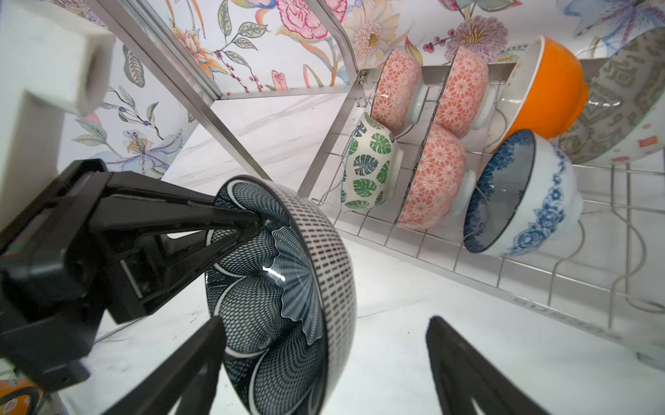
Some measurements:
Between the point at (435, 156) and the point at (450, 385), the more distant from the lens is the point at (435, 156).
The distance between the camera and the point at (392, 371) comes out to 25.9 cm.
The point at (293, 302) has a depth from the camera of 15.3 cm.
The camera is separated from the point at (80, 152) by 53.5 cm.
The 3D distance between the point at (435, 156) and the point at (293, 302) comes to 16.6 cm.
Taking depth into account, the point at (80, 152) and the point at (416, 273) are 74.7 cm apart.
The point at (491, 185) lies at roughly 26.7 cm from the camera.
